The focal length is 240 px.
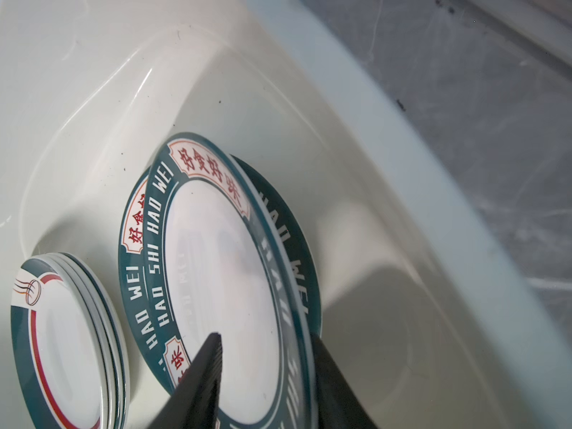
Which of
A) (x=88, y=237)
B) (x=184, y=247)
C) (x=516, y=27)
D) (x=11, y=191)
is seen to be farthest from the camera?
(x=88, y=237)

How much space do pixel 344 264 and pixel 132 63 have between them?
0.663 feet

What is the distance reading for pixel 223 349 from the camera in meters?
0.165

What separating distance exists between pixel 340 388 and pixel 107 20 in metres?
0.222

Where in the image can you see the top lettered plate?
(223, 278)

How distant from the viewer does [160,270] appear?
18.7 centimetres

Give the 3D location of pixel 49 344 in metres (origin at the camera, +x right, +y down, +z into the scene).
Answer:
(-0.277, 0.142, 0.258)

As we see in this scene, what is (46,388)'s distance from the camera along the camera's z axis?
0.260 metres

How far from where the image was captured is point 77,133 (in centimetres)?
18.9

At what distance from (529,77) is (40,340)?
1.531ft

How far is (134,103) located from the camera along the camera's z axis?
0.613ft

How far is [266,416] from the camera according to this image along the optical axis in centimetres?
13.4

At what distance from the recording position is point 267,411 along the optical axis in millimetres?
135

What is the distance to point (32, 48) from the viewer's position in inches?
5.19

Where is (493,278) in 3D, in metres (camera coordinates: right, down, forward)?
(0.034, 0.010, 0.045)

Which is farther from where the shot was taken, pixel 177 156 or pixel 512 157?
pixel 177 156

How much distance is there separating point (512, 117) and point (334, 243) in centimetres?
9.3

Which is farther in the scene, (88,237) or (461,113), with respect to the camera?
(88,237)
